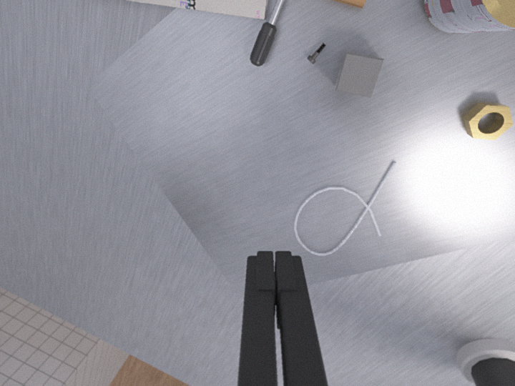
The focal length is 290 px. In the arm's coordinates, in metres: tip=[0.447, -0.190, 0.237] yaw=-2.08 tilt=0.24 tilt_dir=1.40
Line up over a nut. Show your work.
Nut: at (495, 128)
Going straight down, the gripper lands at: (312, 128)
Gap right in the image ≈ 0.175 m
Gap up in the image ≈ 0.012 m
Image right, in the arm's axes = (cos(yaw), sin(yaw)) = (cos(-2.08), sin(-2.08)) = (-0.487, -0.873)
Image up, in the arm's axes = (-sin(yaw), cos(yaw)) = (0.873, -0.487)
Move = gap right × image right + gap up × image up = 0.175 × (-0.487, -0.873) + 0.012 × (0.873, -0.487) = (-0.075, -0.159) m
Goal = tip + move = (0.447, -0.190) + (-0.075, -0.159) = (0.372, -0.349) m
Distance to move = √((-0.075)² + (-0.159)²) = 0.176 m
Already lined up (within 0.02 m)? 0.176 ≥ 0.02, so no
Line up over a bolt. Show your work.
Bolt: at (315, 53)
Going straight down, the gripper lands at: (312, 128)
Gap right in the image ≈ -0.002 m
Gap up in the image ≈ 0.078 m
Image right, in the arm's axes = (cos(yaw), sin(yaw)) = (cos(-2.08), sin(-2.08)) = (-0.487, -0.873)
Image up, in the arm's axes = (-sin(yaw), cos(yaw)) = (0.873, -0.487)
Move = gap right × image right + gap up × image up = -0.002 × (-0.487, -0.873) + 0.078 × (0.873, -0.487) = (0.069, -0.036) m
Goal = tip + move = (0.447, -0.190) + (0.069, -0.036) = (0.516, -0.226) m
Distance to move = √(0.069² + (-0.036)²) = 0.078 m
Already lined up (within 0.02 m)? 0.078 ≥ 0.02, so no
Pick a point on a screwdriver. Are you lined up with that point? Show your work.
Screwdriver: at (265, 37)
Going straight down, the gripper lands at: (312, 128)
Gap right in the image ≈ -0.052 m
Gap up in the image ≈ 0.093 m
Image right, in the arm's axes = (cos(yaw), sin(yaw)) = (cos(-2.08), sin(-2.08)) = (-0.487, -0.873)
Image up, in the arm's axes = (-sin(yaw), cos(yaw)) = (0.873, -0.487)
Move = gap right × image right + gap up × image up = -0.052 × (-0.487, -0.873) + 0.093 × (0.873, -0.487) = (0.107, 0.000) m
Goal = tip + move = (0.447, -0.190) + (0.107, 0.000) = (0.554, -0.190) m
Distance to move = √(0.107² + 0.000²) = 0.107 m
Lined up (within 0.02 m)? 0.107 ≥ 0.02, so no
